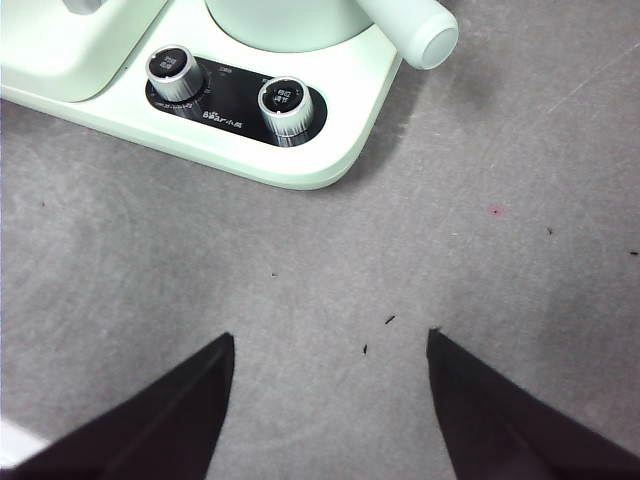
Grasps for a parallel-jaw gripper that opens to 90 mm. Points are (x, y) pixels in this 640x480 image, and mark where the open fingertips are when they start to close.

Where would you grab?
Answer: [[248, 123], [328, 101]]

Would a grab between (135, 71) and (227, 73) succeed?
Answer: Yes

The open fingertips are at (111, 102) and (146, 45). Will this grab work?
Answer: No

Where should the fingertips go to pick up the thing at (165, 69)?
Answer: [[143, 97], [213, 62]]

